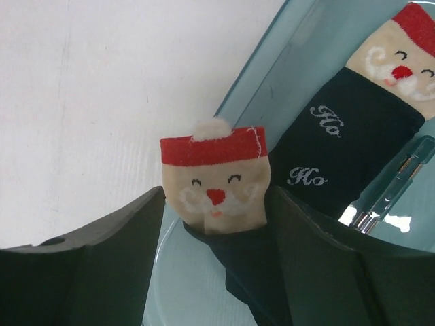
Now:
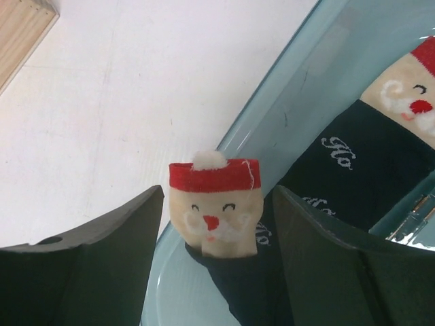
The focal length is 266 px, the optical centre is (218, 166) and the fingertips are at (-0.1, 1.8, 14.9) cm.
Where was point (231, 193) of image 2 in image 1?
[236, 163]
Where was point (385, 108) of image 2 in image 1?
[369, 74]
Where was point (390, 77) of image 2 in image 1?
[374, 43]
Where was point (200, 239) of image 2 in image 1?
[203, 216]
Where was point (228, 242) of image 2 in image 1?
[234, 215]
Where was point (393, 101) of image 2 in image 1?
[377, 68]
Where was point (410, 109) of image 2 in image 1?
[392, 75]
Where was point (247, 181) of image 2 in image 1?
[253, 149]
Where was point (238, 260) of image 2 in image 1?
[248, 232]
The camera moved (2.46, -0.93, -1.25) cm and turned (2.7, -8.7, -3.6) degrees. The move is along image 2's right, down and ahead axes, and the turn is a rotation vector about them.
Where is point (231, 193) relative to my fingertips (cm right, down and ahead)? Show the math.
Same point in image 1: (236, 163)
Lens distortion: small
Without the rotation = (236, 163) rotated by (-2.7, 8.7, 3.6) degrees = (277, 178)
Parallax in x = 277 − 231 = 46 px
Pixels from centre = 277 − 218 = 59 px
Depth = (focal length × move right − pixels from centre × move ahead) ÷ parallax = (266 × 2.46 − 59 × (-1.25)) ÷ 46 = (654.36 − (-73.75)) ÷ 46 = 728.11 ÷ 46 = 15.8 cm
Right of the camera = (x − centre x) × depth ÷ focal length = (231 − 218) × 15.8 ÷ 266 = 0.8 cm
Down from the camera = (y − centre y) × depth ÷ focal length = (193 − 166) × 15.8 ÷ 266 = 1.6 cm
Offset = (right, down, depth) − fingertips = (0.8, 1.6, 15.8) − (-0.1, 1.8, 14.9) = (0.9, -0.2, 0.9) cm
Is that point where the fingertips would close? maybe
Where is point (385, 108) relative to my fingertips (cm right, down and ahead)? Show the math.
Same point in image 1: (369, 74)
Lens distortion: small
Without the rotation = (369, 74) rotated by (-2.7, 8.7, 3.6) degrees = (431, 91)
Parallax in x = 431 − 385 = 46 px
Pixels from centre = 431 − 218 = 213 px
Depth = (focal length × move right − pixels from centre × move ahead) ÷ parallax = (266 × 2.46 − 213 × (-1.25)) ÷ 46 = (654.36 − (-266.25)) ÷ 46 = 920.61 ÷ 46 = 20.0 cm
Right of the camera = (x − centre x) × depth ÷ focal length = (385 − 218) × 20.0 ÷ 266 = 12.6 cm
Down from the camera = (y − centre y) × depth ÷ focal length = (108 − 166) × 20.0 ÷ 266 = -4.4 cm
Offset = (right, down, depth) − fingertips = (12.6, -4.4, 20.0) − (-0.1, 1.8, 14.9) = (12.7, -6.2, 5.1) cm
Is that point where the fingertips would close? no
